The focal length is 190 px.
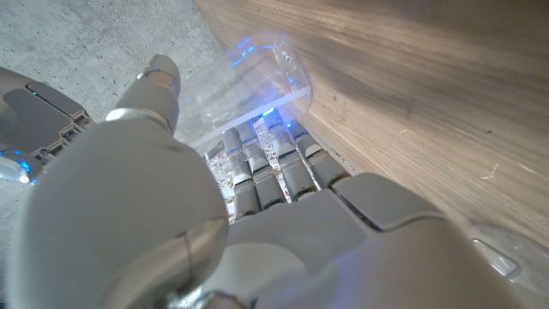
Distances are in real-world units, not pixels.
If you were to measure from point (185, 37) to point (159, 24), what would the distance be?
0.282 feet

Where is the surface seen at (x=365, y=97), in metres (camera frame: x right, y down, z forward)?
(0.089, -0.053, 0.179)

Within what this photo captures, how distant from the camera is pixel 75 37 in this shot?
22.37 inches

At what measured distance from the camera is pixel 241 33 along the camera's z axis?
1.295ft

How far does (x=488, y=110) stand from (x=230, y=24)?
1.488 ft

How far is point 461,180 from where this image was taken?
0.14m

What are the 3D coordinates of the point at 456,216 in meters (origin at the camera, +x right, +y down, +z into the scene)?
(0.169, 0.048, 0.174)

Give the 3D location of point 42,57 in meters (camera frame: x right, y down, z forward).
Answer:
(-0.662, -0.270, 0.559)

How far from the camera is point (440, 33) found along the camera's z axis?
9.7cm

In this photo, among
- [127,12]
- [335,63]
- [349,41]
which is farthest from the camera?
[127,12]

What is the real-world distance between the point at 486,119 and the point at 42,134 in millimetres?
354

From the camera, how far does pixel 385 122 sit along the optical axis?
0.18 meters

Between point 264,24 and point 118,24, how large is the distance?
1.984ft

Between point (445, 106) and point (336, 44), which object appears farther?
point (336, 44)

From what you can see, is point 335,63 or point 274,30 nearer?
point 335,63

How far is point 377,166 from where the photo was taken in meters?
0.25

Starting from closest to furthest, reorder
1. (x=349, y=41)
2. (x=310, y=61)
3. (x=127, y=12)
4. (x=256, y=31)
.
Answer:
(x=349, y=41) < (x=310, y=61) < (x=256, y=31) < (x=127, y=12)

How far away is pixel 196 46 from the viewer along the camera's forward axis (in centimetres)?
73.2

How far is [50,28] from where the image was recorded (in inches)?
21.10

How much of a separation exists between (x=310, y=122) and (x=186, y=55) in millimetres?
614

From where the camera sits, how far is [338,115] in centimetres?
25.2

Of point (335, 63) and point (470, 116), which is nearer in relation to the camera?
point (470, 116)
